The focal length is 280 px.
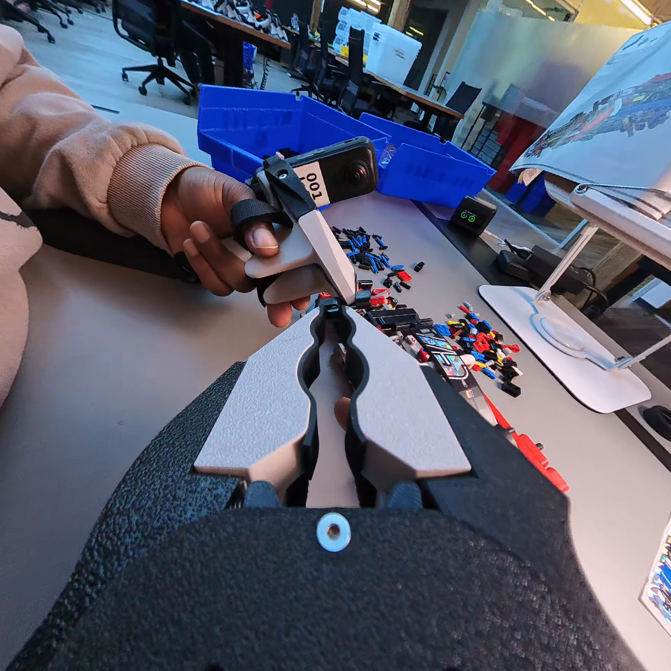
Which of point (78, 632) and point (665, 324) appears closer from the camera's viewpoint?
point (78, 632)

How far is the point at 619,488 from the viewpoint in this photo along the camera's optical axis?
25.6 centimetres

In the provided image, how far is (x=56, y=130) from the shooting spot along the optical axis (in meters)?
0.218

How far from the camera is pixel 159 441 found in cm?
7.0

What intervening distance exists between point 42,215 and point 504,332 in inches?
20.32

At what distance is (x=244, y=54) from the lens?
3.147m

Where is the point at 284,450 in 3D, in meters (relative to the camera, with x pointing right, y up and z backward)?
(-0.012, -0.027, -0.067)

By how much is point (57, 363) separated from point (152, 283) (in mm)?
100

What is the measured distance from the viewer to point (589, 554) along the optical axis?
20.6cm

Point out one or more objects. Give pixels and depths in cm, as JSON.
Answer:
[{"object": "tan sleeve", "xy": [90, 163], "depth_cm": 20.9}]

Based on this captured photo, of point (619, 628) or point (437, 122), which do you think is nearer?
point (619, 628)

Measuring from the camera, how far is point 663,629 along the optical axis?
0.186 metres

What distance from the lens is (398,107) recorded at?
342.3 centimetres

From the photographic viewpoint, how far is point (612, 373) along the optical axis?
0.386m

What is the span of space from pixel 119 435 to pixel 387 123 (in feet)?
2.726

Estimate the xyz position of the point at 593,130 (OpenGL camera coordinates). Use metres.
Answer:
(0.309, 0.245, -0.336)

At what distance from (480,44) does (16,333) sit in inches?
263.85

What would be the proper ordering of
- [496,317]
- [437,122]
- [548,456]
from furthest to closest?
1. [437,122]
2. [496,317]
3. [548,456]
